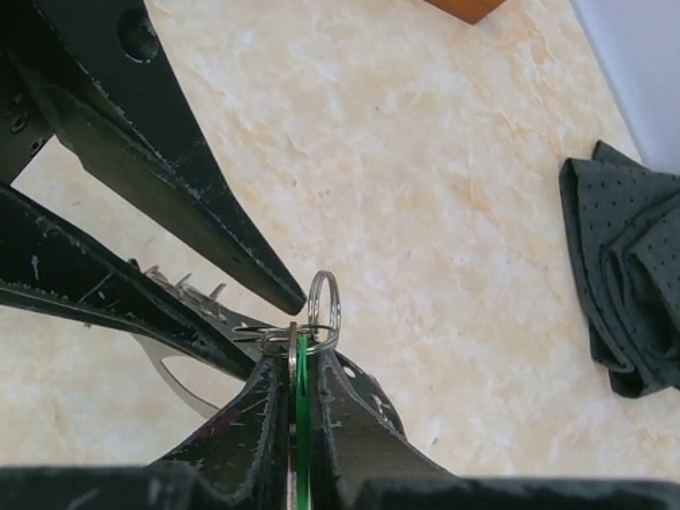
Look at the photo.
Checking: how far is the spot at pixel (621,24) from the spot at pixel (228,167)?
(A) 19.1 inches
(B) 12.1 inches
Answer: A
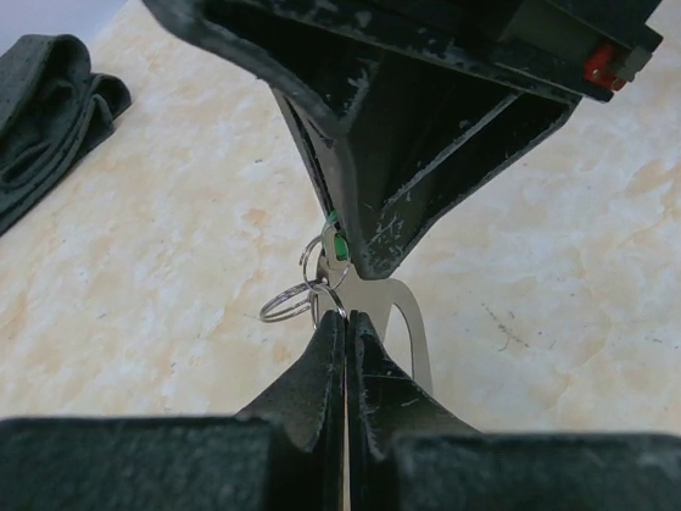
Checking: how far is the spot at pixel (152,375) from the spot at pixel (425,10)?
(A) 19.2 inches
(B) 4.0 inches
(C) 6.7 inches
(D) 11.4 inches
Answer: D
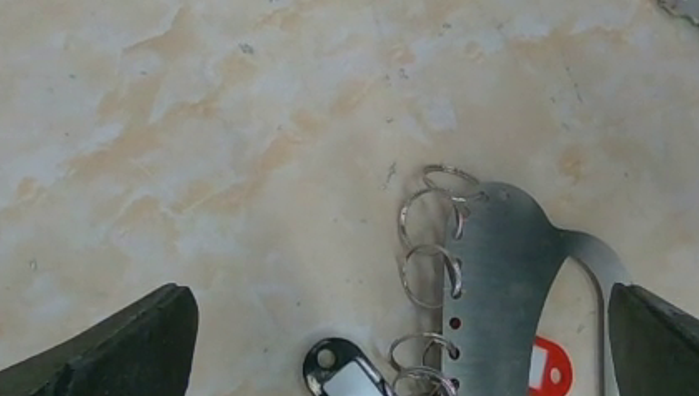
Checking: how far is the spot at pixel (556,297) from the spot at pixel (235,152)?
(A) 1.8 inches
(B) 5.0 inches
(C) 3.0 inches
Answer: B
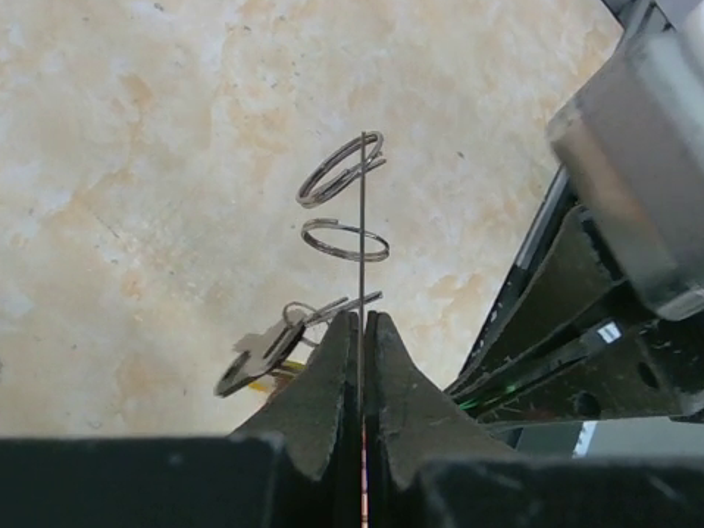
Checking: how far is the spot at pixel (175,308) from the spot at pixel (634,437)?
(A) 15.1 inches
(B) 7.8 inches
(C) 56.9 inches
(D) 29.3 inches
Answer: A
